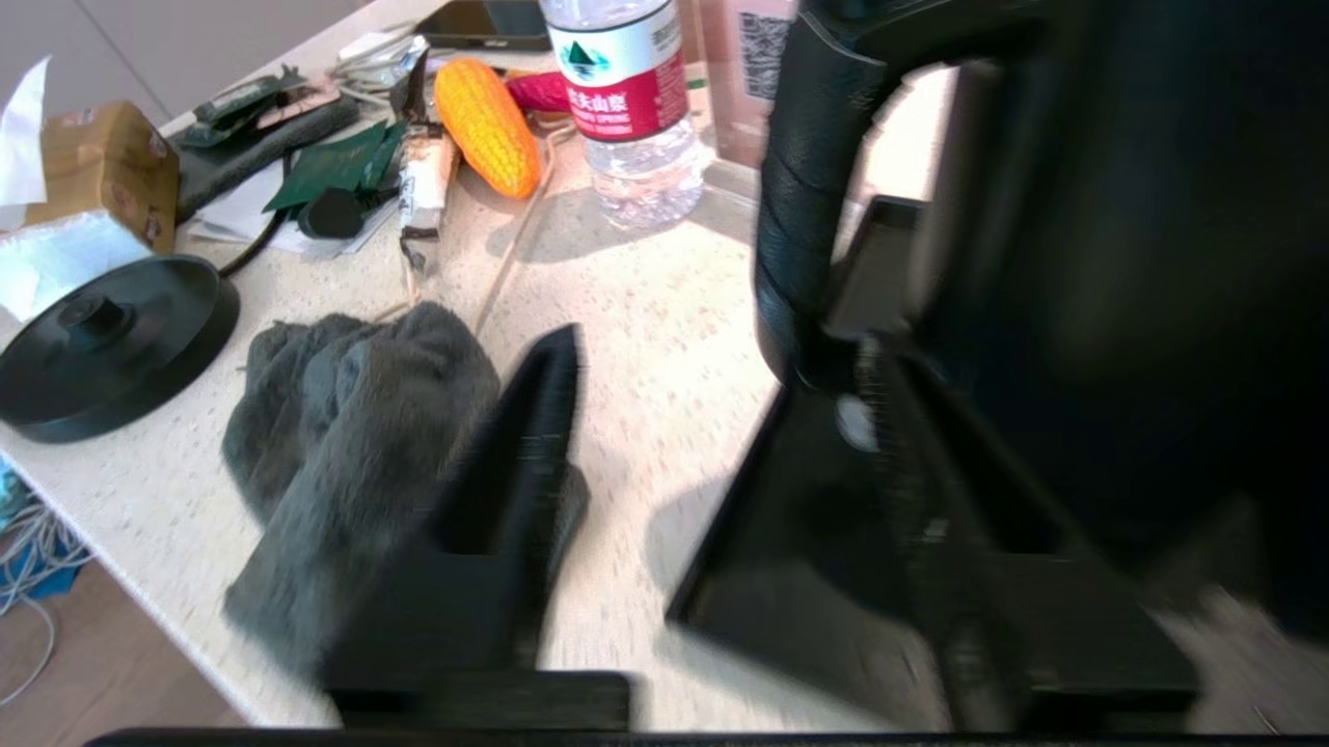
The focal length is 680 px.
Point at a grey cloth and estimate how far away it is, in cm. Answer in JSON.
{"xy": [343, 435], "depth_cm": 25.0}
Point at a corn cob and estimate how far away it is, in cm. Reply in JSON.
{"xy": [487, 126], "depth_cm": 41.8}
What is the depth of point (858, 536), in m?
0.248
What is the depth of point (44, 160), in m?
0.427
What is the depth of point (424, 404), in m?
0.270
